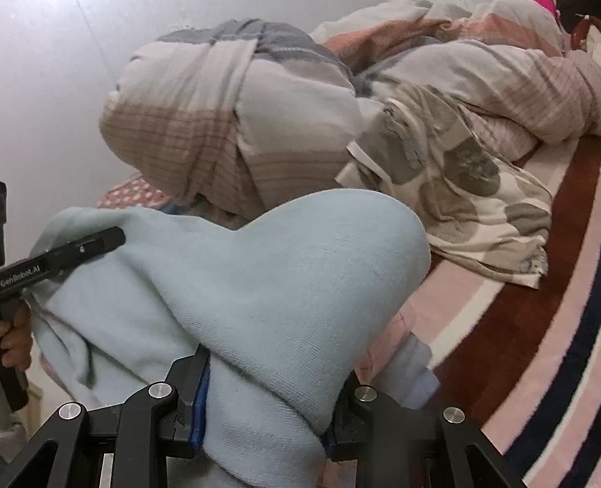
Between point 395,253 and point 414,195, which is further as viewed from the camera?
point 414,195

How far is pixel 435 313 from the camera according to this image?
27.9cm

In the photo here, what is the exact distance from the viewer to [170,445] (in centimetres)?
5.9

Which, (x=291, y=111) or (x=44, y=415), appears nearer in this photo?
(x=291, y=111)

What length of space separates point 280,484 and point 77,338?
6.14 inches

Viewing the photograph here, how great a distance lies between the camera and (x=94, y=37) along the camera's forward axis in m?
1.21

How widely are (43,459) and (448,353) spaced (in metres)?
0.29

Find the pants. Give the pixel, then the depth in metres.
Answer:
[285,287], 0.085 metres

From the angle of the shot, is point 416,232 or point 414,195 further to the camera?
point 414,195

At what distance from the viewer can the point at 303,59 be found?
33.3 cm

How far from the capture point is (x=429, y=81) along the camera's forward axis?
39.4 cm

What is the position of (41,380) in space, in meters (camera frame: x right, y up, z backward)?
(-1.177, -0.631, -0.905)

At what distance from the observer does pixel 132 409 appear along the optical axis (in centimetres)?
6.0

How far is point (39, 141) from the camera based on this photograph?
1.25 metres

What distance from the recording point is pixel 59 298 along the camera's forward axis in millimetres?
160

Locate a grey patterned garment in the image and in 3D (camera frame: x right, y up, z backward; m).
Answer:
(462, 189), at (0.206, 0.069, -0.338)

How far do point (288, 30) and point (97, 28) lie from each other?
176.9cm

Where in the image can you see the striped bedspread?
[570,317]

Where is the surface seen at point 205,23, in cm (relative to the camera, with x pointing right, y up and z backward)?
(-58.3, 153.5, -159.8)

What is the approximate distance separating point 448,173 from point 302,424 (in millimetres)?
338
